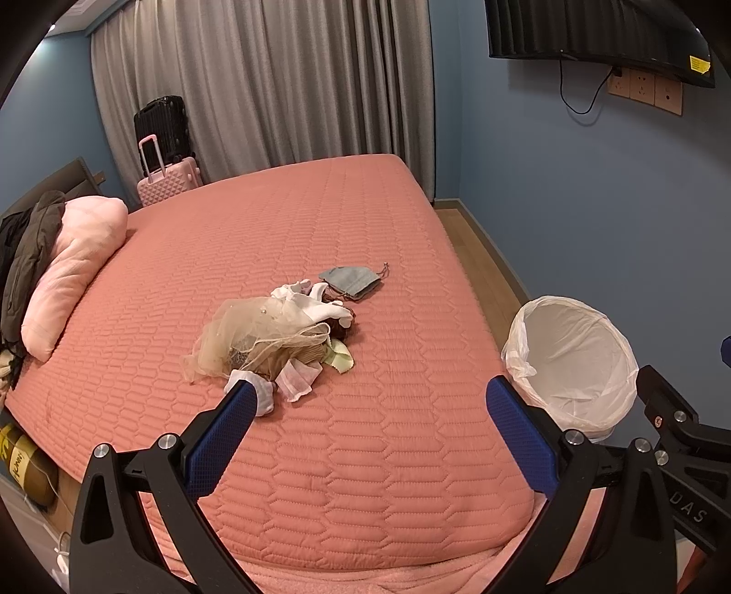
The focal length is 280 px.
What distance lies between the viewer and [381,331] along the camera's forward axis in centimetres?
41.9

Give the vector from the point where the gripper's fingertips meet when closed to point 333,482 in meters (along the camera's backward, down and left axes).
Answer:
(-0.132, 0.169, 0.042)

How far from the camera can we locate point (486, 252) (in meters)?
1.45

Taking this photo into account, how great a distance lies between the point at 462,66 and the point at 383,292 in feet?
5.35

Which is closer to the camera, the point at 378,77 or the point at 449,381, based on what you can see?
the point at 449,381

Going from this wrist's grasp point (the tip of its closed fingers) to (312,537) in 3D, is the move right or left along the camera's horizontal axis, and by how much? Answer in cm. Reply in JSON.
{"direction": "left", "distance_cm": 6.2}

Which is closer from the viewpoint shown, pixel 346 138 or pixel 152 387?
pixel 152 387

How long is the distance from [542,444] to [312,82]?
189.7 centimetres

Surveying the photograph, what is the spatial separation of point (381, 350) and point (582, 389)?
0.42 metres

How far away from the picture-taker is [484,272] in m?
1.33

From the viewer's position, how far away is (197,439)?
0.226 feet

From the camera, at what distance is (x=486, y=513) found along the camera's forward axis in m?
0.22

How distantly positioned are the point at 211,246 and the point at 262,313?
504 mm

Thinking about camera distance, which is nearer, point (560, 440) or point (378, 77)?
point (560, 440)

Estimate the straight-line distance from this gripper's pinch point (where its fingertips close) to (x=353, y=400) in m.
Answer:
0.23

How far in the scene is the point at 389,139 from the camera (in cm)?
156.6

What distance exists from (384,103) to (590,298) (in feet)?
4.91

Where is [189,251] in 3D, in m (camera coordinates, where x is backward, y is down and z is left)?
(-0.706, -0.140, 0.540)

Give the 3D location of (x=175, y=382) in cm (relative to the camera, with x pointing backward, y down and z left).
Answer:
(-36.9, 13.9, 32.4)

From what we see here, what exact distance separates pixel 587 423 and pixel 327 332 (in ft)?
1.17

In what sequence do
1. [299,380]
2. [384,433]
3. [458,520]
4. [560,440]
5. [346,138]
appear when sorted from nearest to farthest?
[560,440] < [458,520] < [384,433] < [299,380] < [346,138]

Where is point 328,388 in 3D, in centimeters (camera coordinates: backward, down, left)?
(-35.5, 11.8, 5.6)

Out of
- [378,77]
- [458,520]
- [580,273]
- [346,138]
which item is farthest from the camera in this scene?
[346,138]

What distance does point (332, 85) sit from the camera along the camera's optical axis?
4.246 feet

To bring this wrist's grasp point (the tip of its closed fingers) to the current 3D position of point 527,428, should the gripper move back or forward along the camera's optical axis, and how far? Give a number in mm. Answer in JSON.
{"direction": "back", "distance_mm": 54}

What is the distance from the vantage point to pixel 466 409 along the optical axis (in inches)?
12.45

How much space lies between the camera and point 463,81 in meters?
1.25
